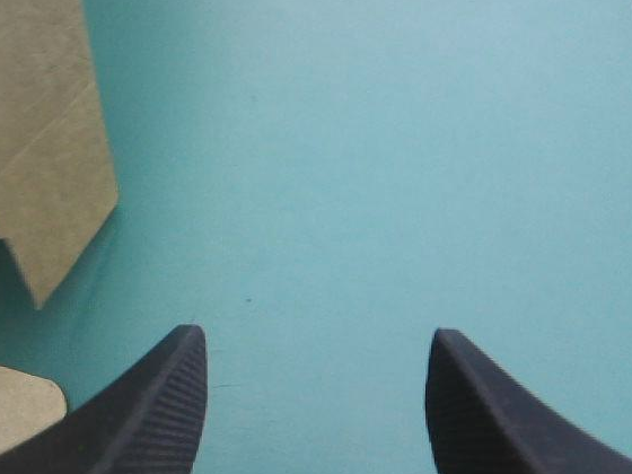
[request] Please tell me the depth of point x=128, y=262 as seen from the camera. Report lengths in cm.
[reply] 36.8 cm
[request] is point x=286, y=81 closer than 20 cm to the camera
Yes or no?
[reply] no
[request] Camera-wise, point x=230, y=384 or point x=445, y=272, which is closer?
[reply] point x=230, y=384
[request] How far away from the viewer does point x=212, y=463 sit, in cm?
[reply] 31.4 cm
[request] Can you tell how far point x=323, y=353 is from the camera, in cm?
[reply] 35.3 cm
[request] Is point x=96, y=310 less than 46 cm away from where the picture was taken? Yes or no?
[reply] yes
